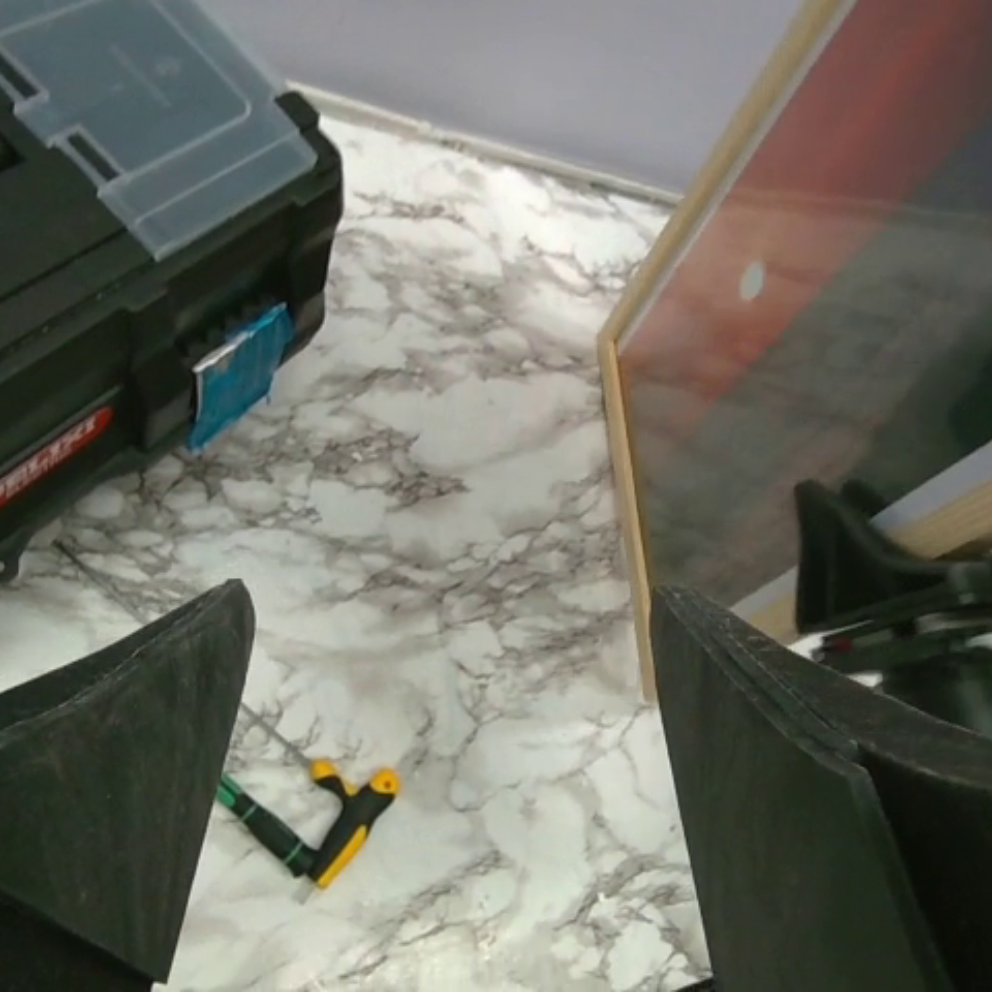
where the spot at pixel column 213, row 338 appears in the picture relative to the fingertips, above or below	above
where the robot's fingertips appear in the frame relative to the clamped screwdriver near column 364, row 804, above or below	above
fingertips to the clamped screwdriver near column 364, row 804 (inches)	15.4
